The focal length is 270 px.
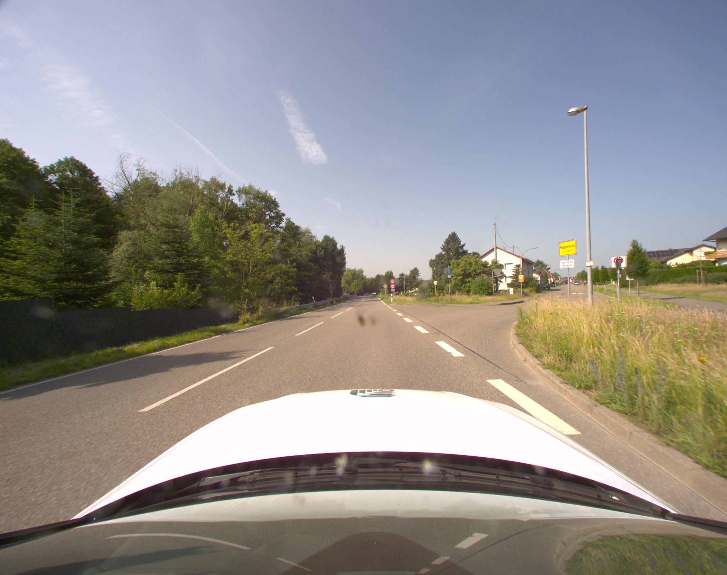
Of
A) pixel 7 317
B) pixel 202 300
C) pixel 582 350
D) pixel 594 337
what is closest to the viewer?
pixel 582 350

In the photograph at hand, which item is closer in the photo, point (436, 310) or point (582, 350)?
point (582, 350)

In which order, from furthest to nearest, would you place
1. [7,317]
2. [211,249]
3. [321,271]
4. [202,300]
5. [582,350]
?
1. [321,271]
2. [211,249]
3. [202,300]
4. [7,317]
5. [582,350]

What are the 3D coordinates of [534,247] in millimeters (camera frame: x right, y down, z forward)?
(20118, -4645, 33061)

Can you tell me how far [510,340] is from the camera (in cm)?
661

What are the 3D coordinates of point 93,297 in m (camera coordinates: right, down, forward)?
(-10.42, 0.44, 10.30)

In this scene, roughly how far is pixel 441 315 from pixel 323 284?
42.8 meters

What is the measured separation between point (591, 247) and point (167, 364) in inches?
584

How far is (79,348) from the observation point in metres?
8.97

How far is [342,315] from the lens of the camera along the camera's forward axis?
1627cm

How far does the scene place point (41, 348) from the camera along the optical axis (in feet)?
26.2

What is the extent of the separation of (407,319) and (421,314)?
1.94 m

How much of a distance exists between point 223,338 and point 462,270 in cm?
3168

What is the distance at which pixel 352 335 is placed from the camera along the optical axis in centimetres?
869

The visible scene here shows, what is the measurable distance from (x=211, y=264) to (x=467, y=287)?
1079 inches

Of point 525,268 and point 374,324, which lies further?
point 525,268

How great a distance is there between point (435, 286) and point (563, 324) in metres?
31.4

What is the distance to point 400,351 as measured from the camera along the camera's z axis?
251 inches

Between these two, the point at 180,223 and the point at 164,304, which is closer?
the point at 164,304

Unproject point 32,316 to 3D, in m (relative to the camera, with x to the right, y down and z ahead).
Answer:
(-9.61, 0.85, 7.79)

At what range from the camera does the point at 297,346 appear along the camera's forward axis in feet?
24.3

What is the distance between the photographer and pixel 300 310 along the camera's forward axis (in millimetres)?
22289

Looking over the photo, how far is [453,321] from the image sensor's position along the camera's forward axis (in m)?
10.7
